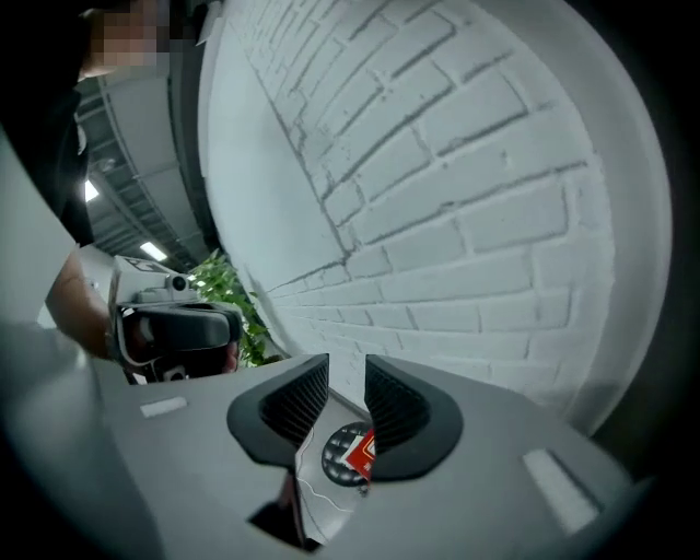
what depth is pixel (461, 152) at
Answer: 12.1 centimeters
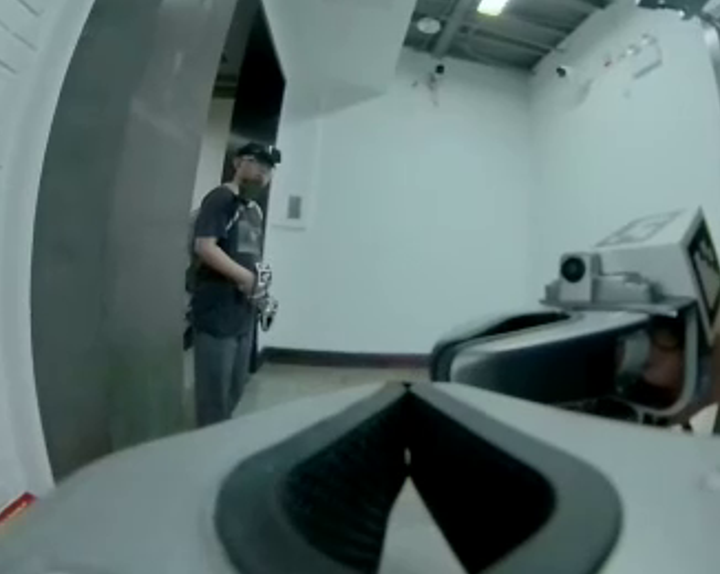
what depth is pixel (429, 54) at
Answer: 285.1 centimeters
